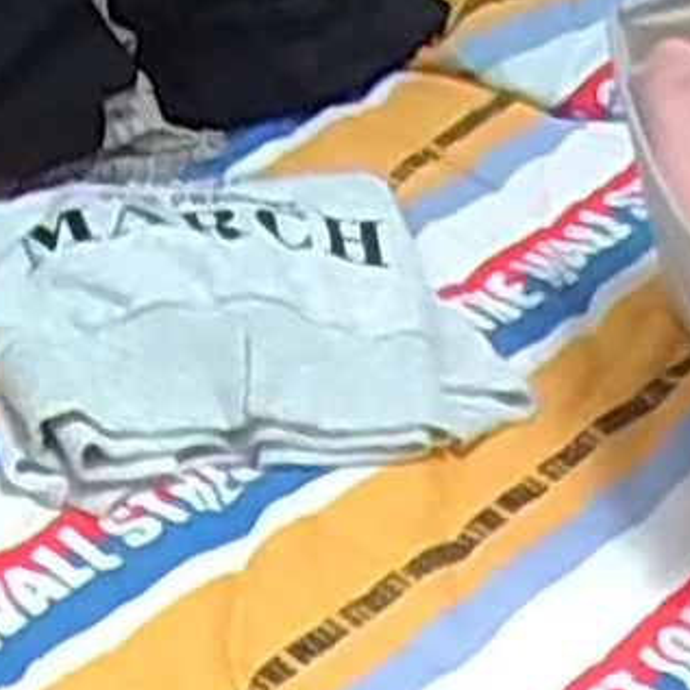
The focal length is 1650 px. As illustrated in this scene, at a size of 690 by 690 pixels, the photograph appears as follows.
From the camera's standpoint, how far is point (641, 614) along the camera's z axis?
790 mm

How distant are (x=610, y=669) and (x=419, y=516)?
0.15m

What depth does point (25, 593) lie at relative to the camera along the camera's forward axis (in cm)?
76.7

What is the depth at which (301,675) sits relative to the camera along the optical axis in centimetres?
73.6

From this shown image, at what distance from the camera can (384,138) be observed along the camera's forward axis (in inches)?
44.61

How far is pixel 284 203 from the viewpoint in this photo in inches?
38.79

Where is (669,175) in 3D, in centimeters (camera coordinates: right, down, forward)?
(14.6, -7.6, 74.9)

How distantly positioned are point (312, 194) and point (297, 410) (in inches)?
7.22

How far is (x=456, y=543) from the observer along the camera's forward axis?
81.4cm

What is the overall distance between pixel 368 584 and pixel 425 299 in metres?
0.23

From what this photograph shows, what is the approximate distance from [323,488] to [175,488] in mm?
75

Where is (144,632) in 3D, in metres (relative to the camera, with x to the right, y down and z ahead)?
(-0.090, 0.129, 0.741)

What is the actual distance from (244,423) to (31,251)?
0.16 meters

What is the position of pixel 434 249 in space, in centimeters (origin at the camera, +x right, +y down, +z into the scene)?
(5.5, -5.8, 101.8)

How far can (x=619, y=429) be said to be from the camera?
0.89 m

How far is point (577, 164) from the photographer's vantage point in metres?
1.12

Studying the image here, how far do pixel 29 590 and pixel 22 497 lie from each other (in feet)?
0.21

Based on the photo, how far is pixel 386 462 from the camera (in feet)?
2.82
